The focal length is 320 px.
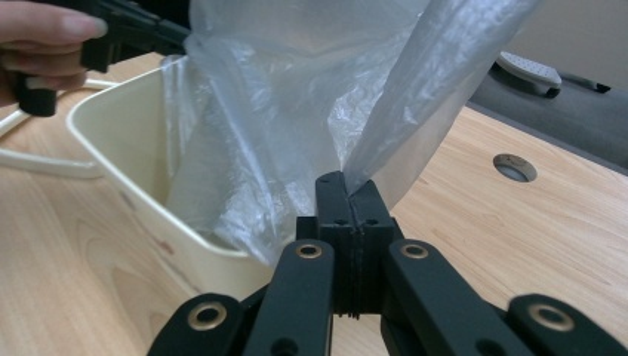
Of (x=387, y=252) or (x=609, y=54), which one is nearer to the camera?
(x=387, y=252)

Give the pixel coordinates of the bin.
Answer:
(119, 149)

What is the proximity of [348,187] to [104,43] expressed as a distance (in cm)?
23.0

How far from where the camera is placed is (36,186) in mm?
322

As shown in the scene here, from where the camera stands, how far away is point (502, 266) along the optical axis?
28.8 centimetres

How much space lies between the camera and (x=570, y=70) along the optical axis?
1198 millimetres

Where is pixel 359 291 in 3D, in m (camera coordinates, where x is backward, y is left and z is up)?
(-0.081, -0.012, -0.028)

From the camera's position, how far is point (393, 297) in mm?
70

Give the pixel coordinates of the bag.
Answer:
[283, 111]

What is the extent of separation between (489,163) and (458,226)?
0.117m

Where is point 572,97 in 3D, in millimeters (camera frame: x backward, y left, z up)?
(-1680, -1365, 424)

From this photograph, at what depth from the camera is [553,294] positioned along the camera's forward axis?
10.67 inches

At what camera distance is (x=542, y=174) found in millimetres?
379

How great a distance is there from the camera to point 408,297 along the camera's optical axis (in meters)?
0.060

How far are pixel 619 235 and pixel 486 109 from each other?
140.9 cm

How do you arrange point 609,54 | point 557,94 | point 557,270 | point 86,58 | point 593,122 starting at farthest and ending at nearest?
point 557,94 > point 593,122 > point 609,54 > point 557,270 > point 86,58

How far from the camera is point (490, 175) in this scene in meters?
0.371

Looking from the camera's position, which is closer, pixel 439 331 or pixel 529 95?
pixel 439 331

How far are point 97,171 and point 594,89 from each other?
90.50 inches
